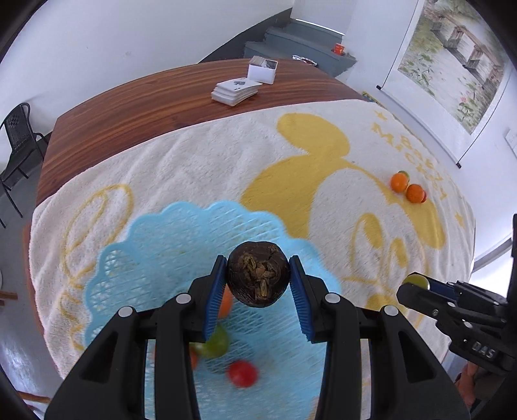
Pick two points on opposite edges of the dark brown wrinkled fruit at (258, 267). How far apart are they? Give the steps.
Actual span ≈ 4.1 cm
Edges: (258, 241), (258, 308)
Span in the image = 308 - 241 = 67 px
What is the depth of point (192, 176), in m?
0.25
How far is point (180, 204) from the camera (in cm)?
16.5
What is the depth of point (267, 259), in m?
0.11
